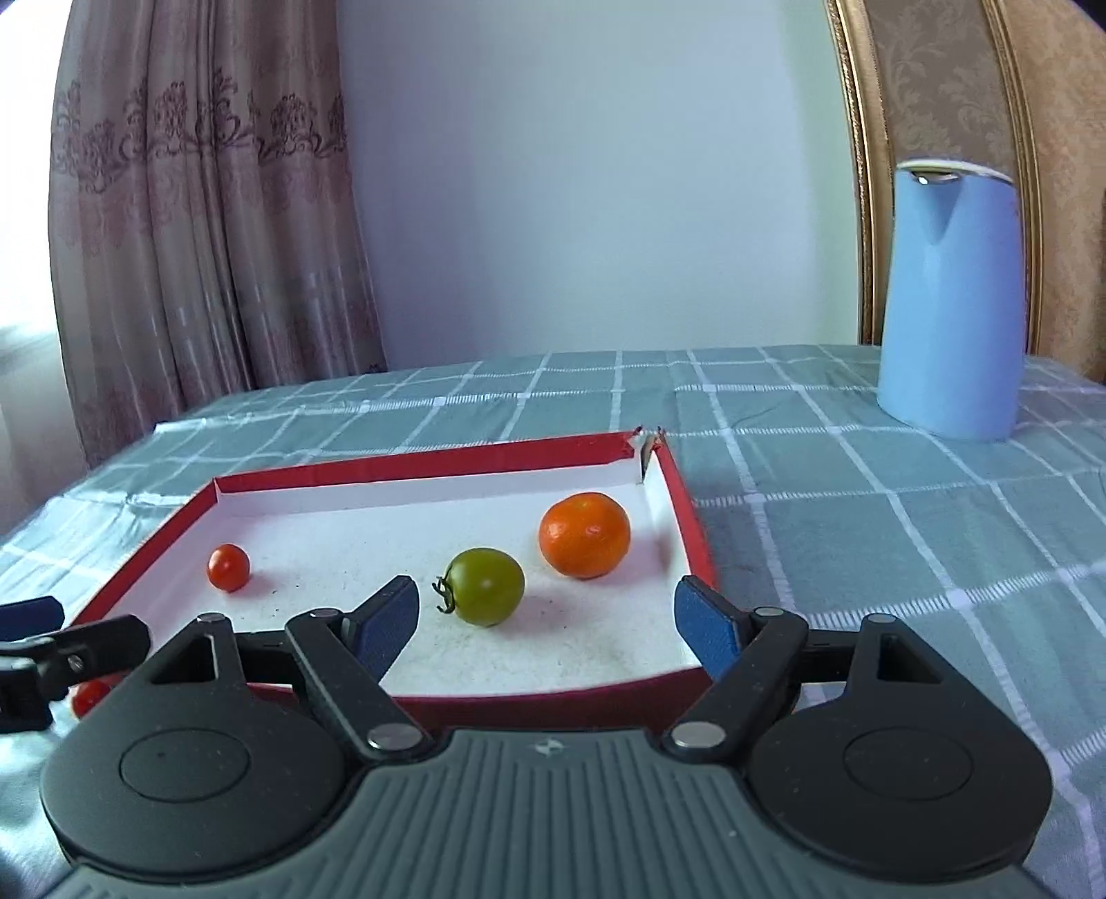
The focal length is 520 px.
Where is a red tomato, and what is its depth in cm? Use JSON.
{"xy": [228, 566], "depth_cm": 24.9}
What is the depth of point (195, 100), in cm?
69.7
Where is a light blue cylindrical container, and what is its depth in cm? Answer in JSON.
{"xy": [954, 319], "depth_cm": 30.7}
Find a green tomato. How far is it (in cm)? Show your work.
Pixel: (482, 585)
Opposite edges: (446, 571), (519, 601)
Size in pixels = √((519 - 446)² + (601 - 571)²) = 79 px
Actual size ≈ 3.4 cm
Depth = focal length · actual size / size in pixels = 520 · 3.4 / 79 = 22.4 cm
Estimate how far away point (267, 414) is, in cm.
56.4
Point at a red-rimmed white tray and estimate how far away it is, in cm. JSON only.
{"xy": [589, 653], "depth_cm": 20.2}
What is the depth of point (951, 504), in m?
0.250
